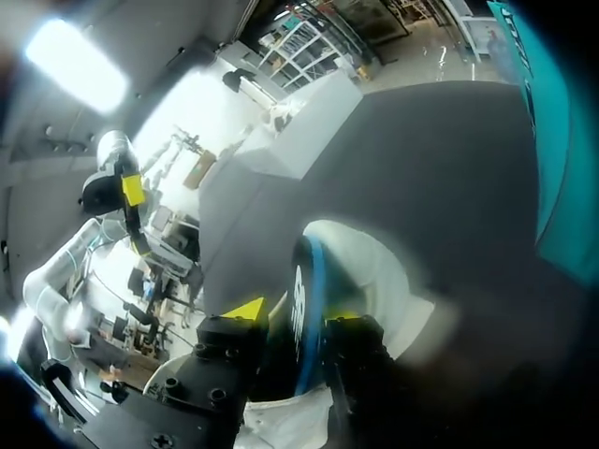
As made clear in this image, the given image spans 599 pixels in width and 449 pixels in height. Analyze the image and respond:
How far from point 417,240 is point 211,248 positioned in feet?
2.00

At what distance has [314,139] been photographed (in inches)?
15.11

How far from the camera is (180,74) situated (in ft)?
9.69

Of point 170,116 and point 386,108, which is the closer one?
point 386,108

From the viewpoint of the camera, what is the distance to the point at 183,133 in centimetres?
129.1

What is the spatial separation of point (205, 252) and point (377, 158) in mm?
639

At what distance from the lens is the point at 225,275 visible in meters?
0.45

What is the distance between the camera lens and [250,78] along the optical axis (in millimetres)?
3620

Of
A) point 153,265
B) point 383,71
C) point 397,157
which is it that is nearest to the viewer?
point 397,157

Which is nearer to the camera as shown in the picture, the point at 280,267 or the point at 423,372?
the point at 423,372

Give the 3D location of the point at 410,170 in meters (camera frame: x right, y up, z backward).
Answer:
(0.146, 0.070, -0.209)

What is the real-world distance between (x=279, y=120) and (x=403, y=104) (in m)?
0.39

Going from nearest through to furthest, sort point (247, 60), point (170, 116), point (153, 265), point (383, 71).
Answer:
1. point (153, 265)
2. point (383, 71)
3. point (170, 116)
4. point (247, 60)

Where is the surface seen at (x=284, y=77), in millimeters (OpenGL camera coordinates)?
(-238, 3849, -4015)

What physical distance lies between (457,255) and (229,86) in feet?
16.33

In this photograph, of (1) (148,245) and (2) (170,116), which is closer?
(1) (148,245)

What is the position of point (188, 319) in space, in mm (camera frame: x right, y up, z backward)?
(-1595, -1412, -2468)

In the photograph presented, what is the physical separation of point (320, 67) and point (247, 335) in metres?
4.49

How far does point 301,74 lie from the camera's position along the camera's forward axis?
10.895ft

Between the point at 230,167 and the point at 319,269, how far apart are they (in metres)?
1.23

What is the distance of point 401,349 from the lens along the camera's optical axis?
12.4cm

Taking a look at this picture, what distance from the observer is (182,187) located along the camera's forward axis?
3.79 m

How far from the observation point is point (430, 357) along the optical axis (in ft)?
0.33
